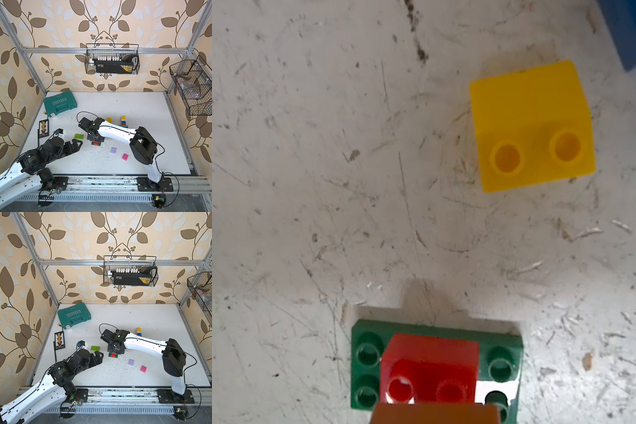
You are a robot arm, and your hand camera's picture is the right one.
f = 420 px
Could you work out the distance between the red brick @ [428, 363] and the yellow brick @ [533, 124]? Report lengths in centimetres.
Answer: 7.5 cm.
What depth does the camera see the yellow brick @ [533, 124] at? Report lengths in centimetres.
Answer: 12.3 cm.
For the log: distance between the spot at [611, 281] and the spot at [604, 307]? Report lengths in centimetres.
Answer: 0.9 cm.
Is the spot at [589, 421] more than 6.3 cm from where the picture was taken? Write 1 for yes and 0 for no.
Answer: 1
